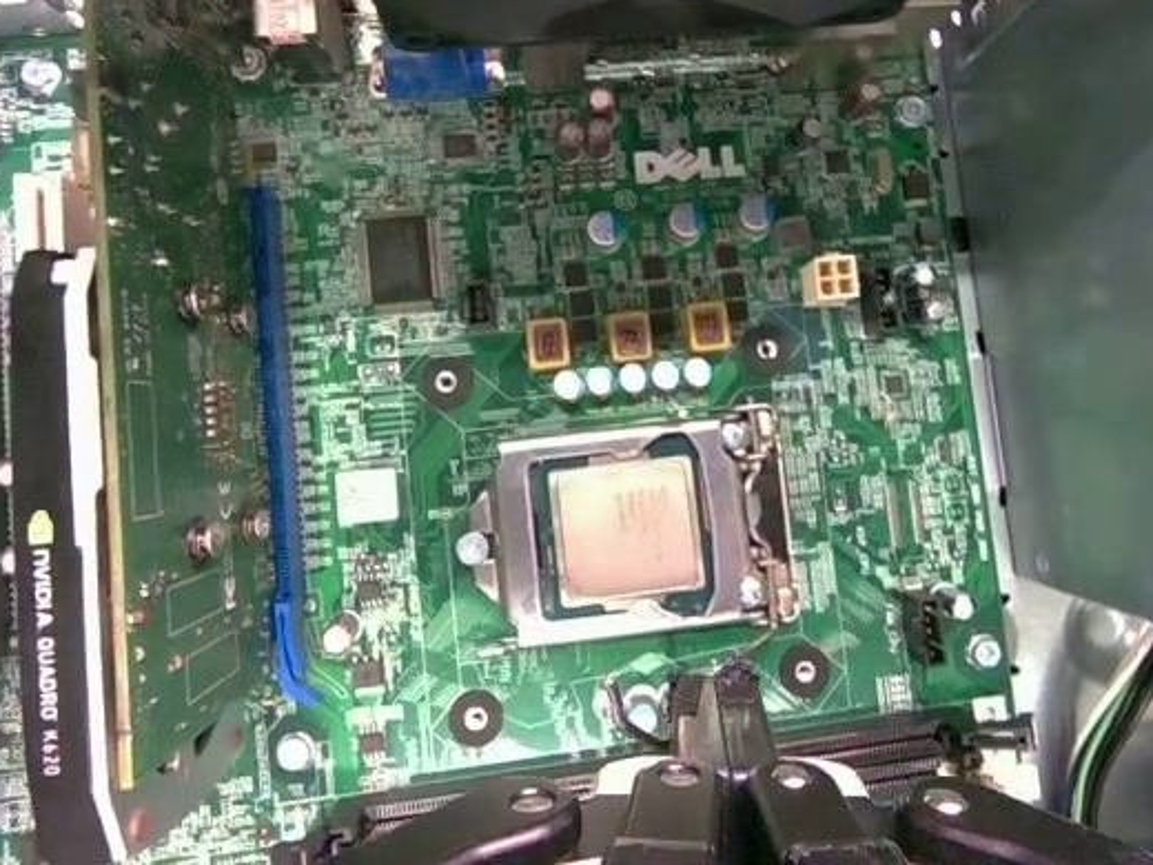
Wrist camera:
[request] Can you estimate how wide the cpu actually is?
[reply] 3.2 centimeters
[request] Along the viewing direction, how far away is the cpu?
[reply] 19.7 centimeters
